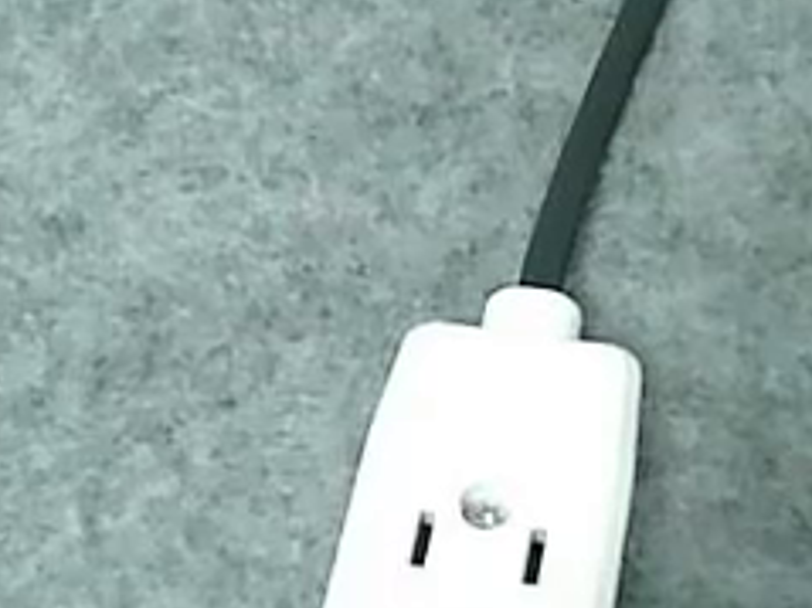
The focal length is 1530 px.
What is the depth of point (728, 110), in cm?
19.9
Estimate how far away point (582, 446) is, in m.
0.164
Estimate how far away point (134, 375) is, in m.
0.196
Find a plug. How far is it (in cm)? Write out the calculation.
Pixel: (470, 599)
Edges: (349, 510), (620, 555)
Size in the image = √((620 − 349)² + (555 − 510)²) = 275 px
True size ≈ 2.9 cm
Depth = focal length × true size ÷ size in the image = 1530 × 2.9 ÷ 275 = 16.1 cm
